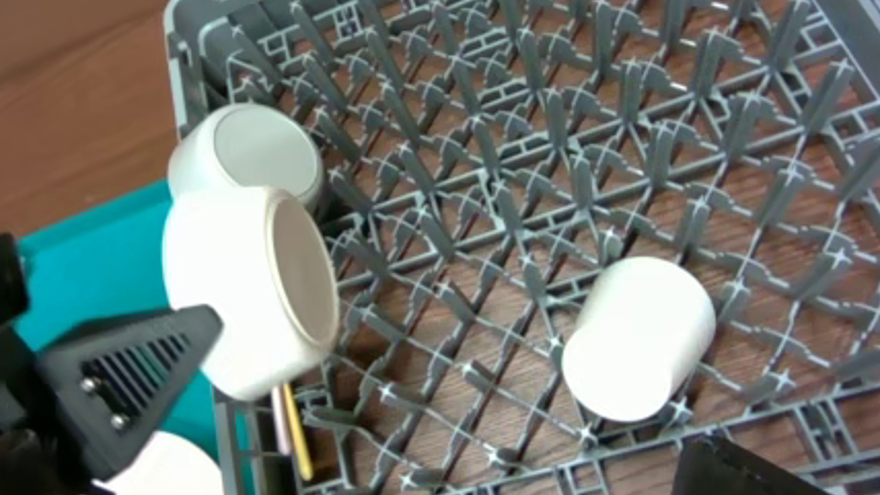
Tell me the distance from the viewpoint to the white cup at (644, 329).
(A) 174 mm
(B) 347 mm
(B) 347 mm

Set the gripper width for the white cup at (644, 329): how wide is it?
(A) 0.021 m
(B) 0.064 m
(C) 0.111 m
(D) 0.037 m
(B) 0.064 m

